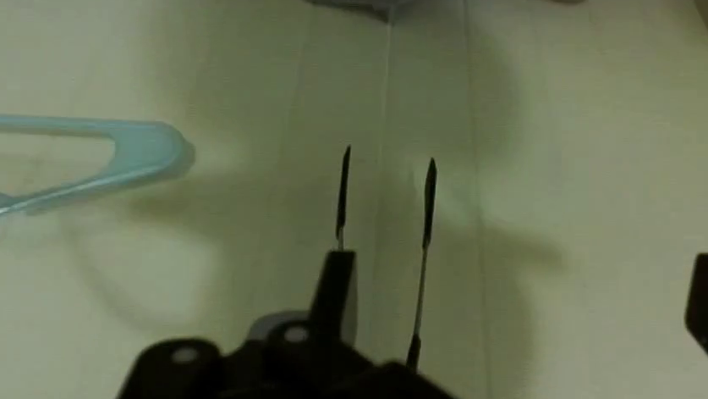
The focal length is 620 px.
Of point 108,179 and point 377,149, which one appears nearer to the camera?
point 108,179

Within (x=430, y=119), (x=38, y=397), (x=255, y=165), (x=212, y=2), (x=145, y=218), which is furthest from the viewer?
(x=212, y=2)

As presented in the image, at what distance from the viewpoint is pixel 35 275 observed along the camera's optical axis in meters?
0.418

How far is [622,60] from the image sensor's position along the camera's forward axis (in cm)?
71.7

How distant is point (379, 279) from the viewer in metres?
0.460

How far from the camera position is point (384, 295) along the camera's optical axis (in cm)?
45.3

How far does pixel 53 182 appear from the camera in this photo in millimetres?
468

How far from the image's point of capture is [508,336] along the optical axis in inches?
17.66

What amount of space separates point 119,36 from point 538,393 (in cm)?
46.9

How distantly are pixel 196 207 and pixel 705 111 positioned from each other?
0.567 meters

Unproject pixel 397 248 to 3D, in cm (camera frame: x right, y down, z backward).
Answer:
(3.4, 3.8, -48.1)

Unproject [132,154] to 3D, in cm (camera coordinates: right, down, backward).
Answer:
(-16.8, -3.4, -49.1)

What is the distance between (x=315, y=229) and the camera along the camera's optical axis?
1.573ft

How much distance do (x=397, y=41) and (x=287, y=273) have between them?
317mm

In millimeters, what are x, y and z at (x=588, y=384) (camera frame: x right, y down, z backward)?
(169, 133, -435)

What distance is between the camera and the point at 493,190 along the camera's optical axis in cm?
54.1

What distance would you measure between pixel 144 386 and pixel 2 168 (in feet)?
1.411

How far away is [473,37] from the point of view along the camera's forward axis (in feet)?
2.260

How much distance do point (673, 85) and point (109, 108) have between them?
1.983ft

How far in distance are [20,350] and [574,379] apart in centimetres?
36.2

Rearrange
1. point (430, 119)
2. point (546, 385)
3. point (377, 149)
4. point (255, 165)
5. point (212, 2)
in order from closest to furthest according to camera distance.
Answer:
point (546, 385)
point (255, 165)
point (377, 149)
point (430, 119)
point (212, 2)

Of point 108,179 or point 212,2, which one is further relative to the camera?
point 212,2
